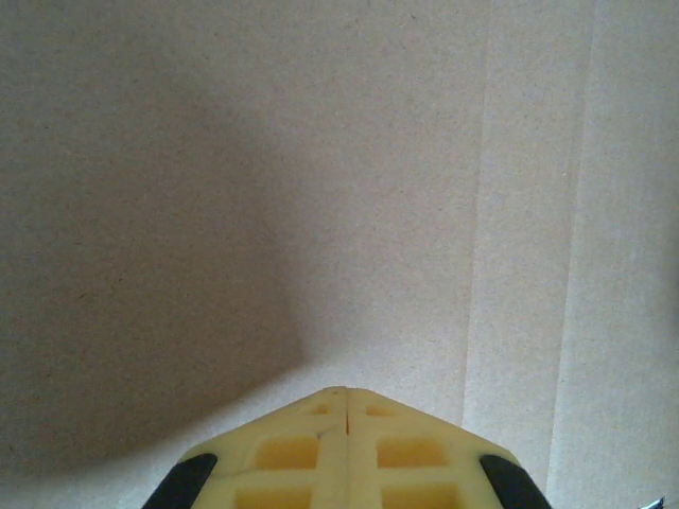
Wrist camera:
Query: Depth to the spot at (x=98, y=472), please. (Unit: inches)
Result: 3.5 inches.
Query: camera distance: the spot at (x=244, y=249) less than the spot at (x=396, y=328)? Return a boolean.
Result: True
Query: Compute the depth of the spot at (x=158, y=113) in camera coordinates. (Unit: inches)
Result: 3.4 inches.
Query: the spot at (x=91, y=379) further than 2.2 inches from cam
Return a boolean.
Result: True
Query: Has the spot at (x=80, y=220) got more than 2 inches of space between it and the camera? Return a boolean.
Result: True
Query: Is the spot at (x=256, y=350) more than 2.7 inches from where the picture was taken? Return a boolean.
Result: True
